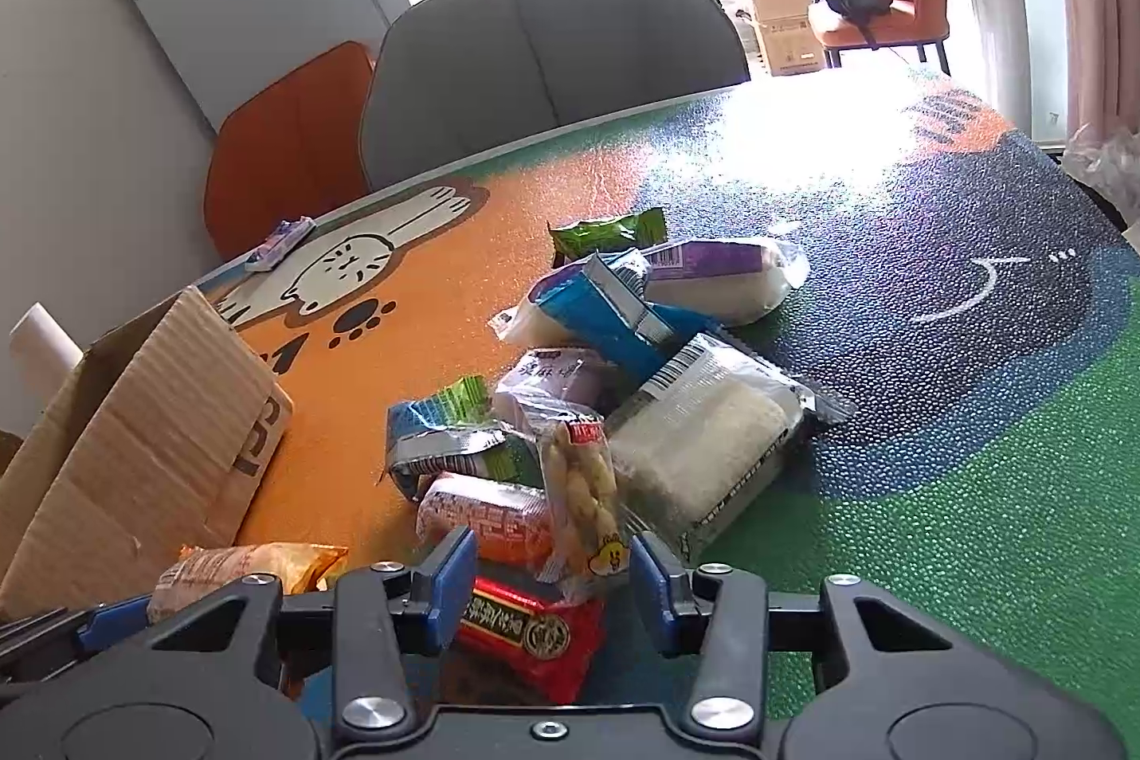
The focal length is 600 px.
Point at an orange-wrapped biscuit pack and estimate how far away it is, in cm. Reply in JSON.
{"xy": [507, 519], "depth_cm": 19.5}
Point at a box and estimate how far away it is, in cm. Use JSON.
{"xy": [149, 453], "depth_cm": 22.3}
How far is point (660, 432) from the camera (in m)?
0.187
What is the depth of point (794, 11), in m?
1.898
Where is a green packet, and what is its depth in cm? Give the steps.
Location: (627, 234)
Opposite edges: (555, 245), (665, 223)
Size in pixels = √((665 - 555)² + (245 - 223)²) = 112 px
Actual size ≈ 5.5 cm
Depth = focal length · actual size / size in pixels = 600 · 5.5 / 112 = 29.5 cm
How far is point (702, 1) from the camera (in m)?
0.498
